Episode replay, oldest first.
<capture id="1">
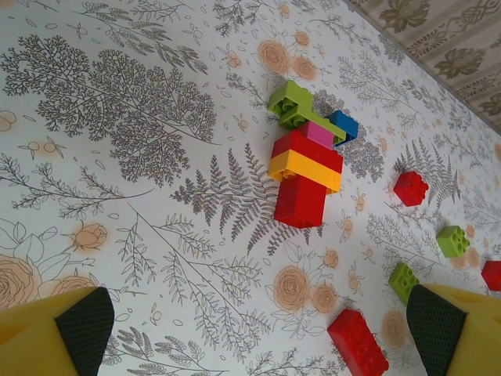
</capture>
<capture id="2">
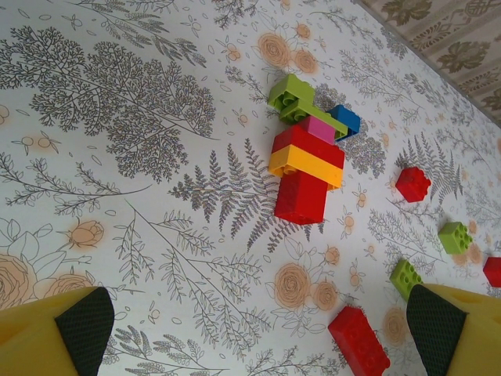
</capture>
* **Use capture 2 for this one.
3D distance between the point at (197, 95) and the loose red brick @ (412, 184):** 0.271 m
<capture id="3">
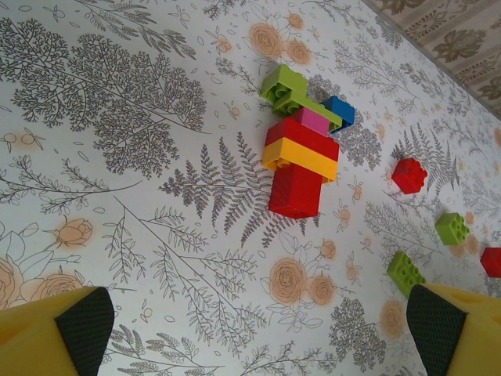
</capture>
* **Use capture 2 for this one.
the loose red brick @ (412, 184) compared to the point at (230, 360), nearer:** the point at (230, 360)
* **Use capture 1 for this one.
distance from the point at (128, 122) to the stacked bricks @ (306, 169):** 0.156 m
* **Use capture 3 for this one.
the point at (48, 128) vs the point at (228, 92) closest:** the point at (48, 128)
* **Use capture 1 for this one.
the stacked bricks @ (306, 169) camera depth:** 0.278 m
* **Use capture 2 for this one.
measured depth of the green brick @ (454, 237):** 0.390 m
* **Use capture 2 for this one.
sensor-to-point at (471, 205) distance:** 0.462 m
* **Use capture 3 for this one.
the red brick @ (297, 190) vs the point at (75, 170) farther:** the red brick @ (297, 190)
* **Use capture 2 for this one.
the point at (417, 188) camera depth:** 0.366 m
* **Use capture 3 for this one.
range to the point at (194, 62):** 0.266 m
